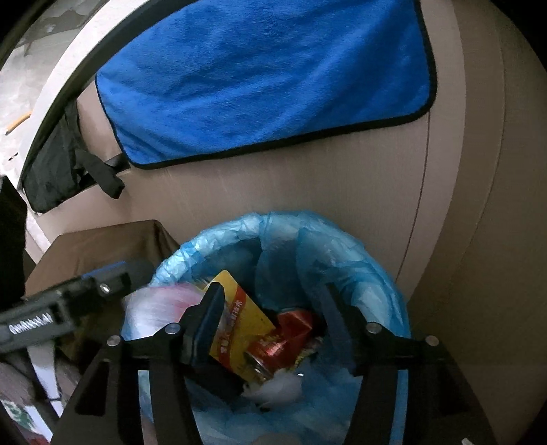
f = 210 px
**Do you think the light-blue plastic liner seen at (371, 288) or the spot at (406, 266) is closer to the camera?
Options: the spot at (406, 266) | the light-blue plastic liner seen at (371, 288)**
the light-blue plastic liner seen at (371, 288)

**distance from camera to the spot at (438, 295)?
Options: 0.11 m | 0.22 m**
0.22 m

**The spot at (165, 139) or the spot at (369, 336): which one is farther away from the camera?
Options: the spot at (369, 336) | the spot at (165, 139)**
the spot at (165, 139)

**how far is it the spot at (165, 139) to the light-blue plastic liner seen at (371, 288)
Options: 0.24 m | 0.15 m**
0.24 m

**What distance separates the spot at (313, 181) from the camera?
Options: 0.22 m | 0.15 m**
0.22 m

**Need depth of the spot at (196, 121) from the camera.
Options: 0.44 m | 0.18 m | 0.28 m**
0.18 m

